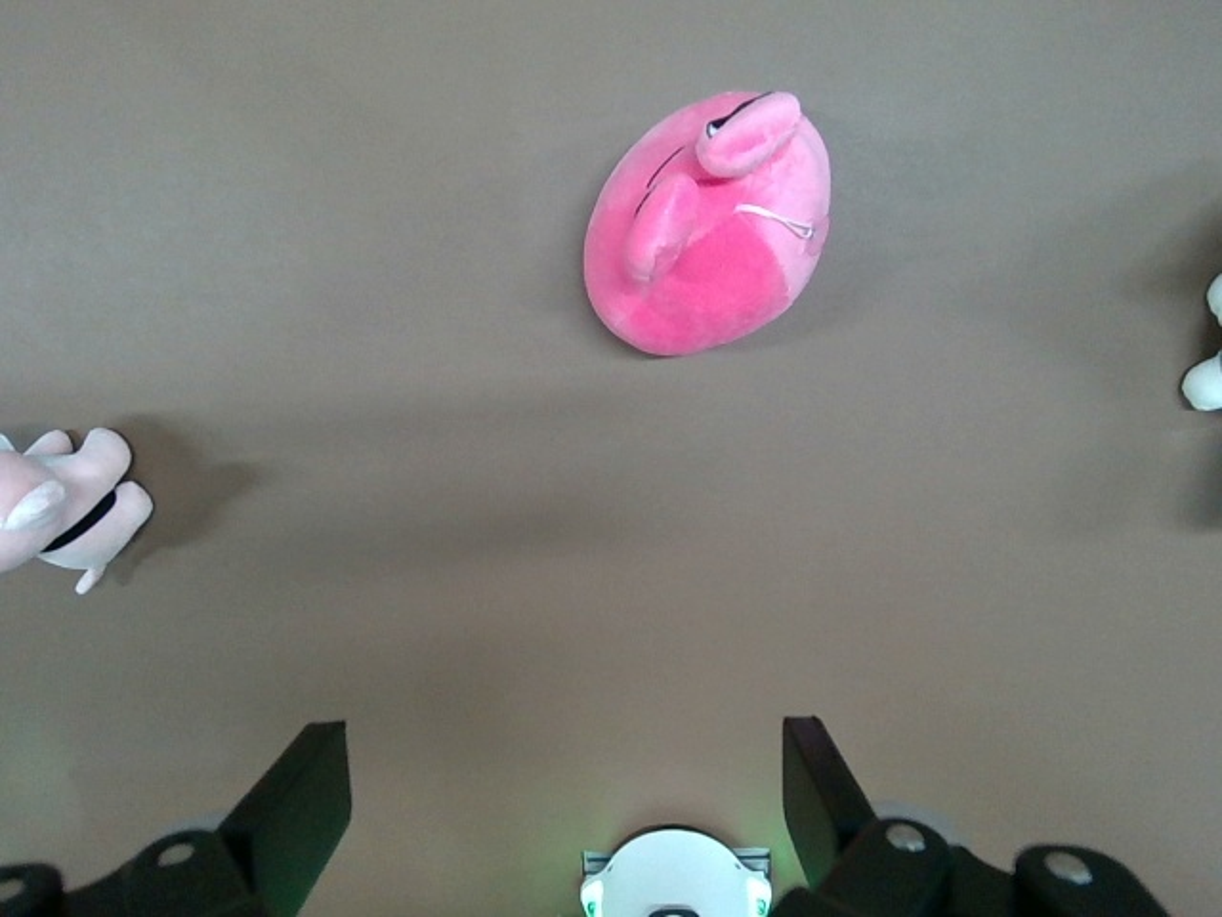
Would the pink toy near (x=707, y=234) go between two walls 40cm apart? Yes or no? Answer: Yes.
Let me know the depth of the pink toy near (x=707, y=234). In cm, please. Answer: About 44.9cm.
